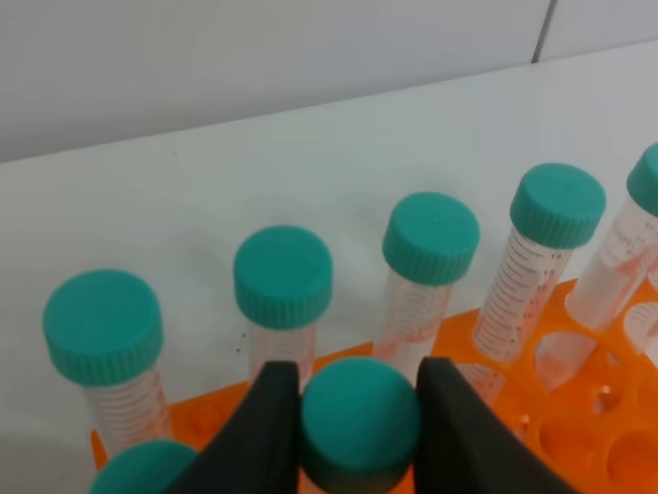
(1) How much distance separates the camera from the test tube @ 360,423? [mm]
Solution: 105 millimeters
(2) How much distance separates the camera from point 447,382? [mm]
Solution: 102 millimeters
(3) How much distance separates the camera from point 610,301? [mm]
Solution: 185 millimeters
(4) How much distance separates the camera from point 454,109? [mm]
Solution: 377 millimeters
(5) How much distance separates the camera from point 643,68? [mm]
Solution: 423 millimeters
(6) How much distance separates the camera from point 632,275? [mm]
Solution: 178 millimeters
